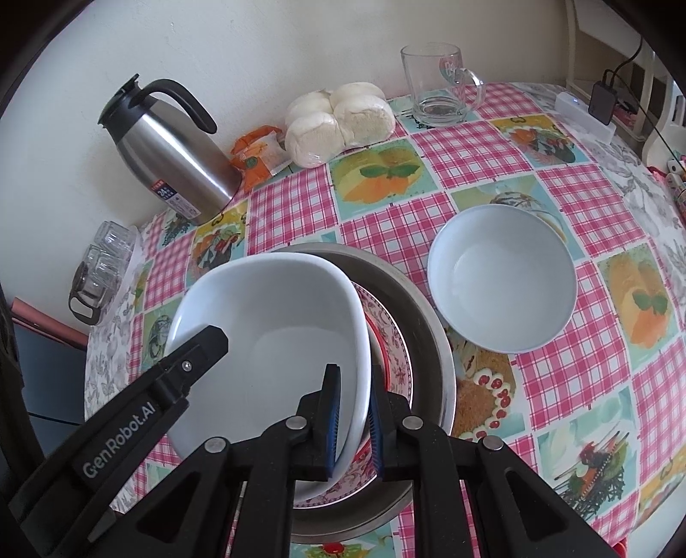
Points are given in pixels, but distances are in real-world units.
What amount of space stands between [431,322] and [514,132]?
0.314 metres

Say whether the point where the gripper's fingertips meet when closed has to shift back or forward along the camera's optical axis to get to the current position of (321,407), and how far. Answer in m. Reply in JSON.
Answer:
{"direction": "back", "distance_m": 0.045}

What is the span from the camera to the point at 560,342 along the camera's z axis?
16.9cm

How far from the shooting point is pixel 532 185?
22.0cm

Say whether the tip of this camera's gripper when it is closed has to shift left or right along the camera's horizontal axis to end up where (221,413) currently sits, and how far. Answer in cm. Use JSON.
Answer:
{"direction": "left", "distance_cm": 7.5}

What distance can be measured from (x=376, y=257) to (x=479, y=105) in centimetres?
34.7

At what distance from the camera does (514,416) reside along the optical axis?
0.538ft

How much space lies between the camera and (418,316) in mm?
167

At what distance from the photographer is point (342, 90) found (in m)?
0.277

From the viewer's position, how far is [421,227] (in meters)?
0.248

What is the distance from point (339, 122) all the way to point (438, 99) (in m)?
0.150

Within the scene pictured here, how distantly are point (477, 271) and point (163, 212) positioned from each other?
618mm

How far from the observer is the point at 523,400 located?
166 mm

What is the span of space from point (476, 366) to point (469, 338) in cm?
5.7

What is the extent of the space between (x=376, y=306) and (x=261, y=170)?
0.284 metres

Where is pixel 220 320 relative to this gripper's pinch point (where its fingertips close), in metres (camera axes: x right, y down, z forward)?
(-0.076, -0.026, 0.012)

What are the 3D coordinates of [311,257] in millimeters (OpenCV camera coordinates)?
(-16, -20, 115)

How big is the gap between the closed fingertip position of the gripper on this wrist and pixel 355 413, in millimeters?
46

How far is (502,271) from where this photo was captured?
0.183 metres

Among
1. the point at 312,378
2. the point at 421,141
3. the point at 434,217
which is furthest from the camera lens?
the point at 421,141

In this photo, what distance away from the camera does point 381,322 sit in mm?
182

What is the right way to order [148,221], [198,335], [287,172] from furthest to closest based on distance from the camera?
[148,221] > [287,172] > [198,335]

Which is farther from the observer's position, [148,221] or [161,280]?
[148,221]

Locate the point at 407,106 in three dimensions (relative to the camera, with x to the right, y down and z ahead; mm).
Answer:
(97, -318, 333)

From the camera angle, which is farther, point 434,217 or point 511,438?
point 434,217

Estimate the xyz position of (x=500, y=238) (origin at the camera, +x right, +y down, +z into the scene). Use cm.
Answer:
(12.3, -5.2, 18.1)
